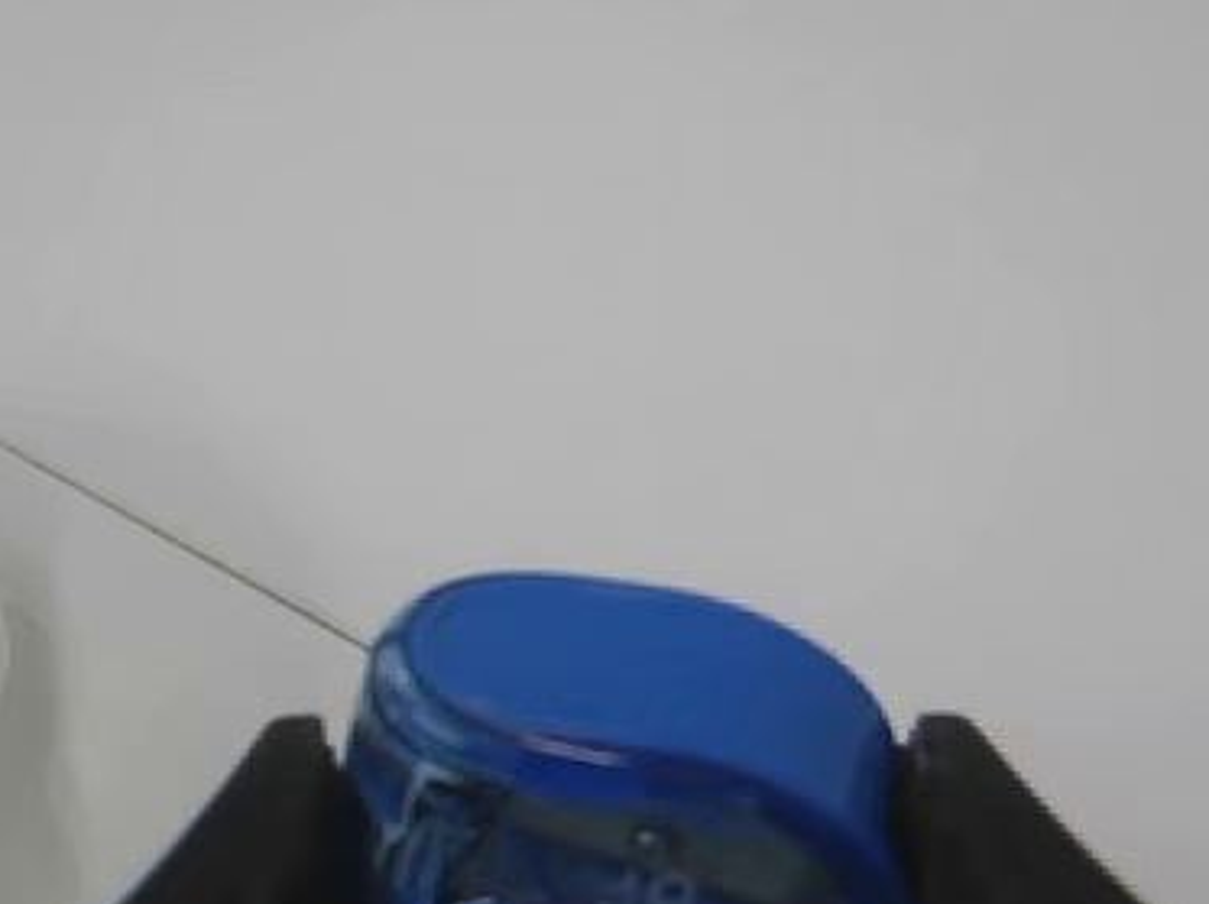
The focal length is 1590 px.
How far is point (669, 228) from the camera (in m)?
0.493
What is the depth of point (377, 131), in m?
0.537
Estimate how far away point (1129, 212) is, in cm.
51.5
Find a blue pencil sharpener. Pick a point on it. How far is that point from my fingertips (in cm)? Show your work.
Where the fingertips would meet: at (610, 756), depth ≈ 12.1 cm
Blue pencil sharpener: at (636, 889), depth ≈ 10.8 cm
Ahead = object depth - fingertip depth = 10.8 - 12.1 = -1.3 cm
Right of the fingertips ≈ 0.2 cm
Down from the fingertips ≈ 0.6 cm
Distance = √(ahead² + right² + down²) = √((-1.3)² + 0.2² + 0.6²) = 1.4 cm
